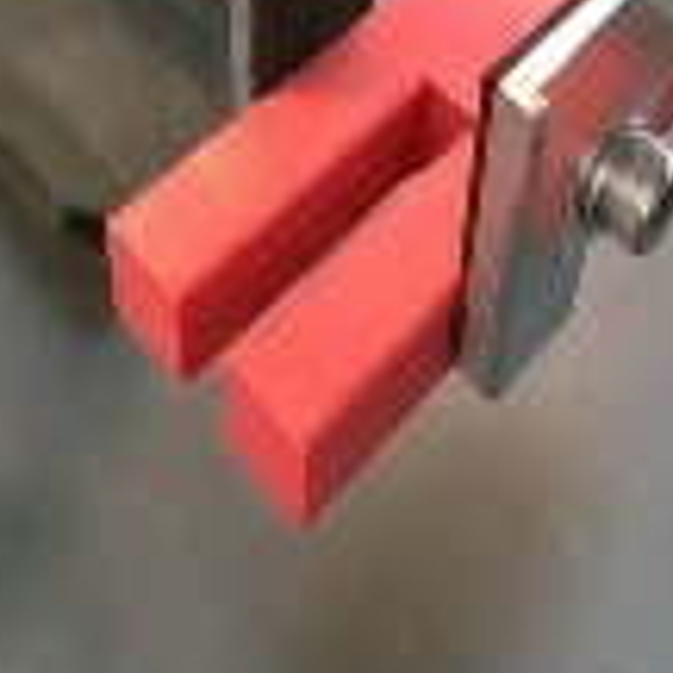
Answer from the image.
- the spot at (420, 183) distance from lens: 5.6 inches
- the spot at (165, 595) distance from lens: 8.8 inches
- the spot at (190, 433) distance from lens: 9.6 inches
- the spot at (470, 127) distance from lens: 5.9 inches
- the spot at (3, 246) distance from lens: 10.9 inches
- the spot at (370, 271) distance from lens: 5.3 inches
